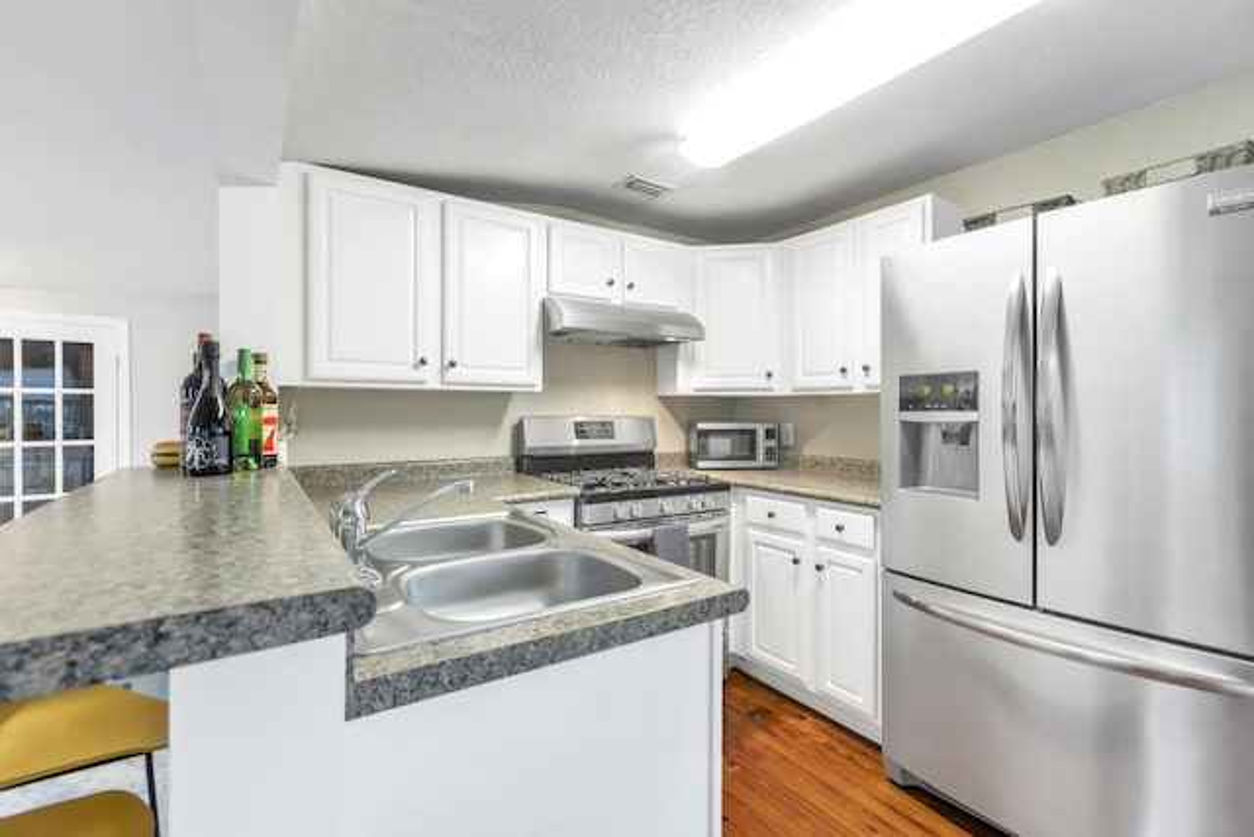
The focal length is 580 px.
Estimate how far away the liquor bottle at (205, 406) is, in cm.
141.8
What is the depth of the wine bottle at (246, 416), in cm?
152.5
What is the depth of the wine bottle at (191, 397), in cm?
144.3
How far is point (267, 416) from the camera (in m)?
1.599
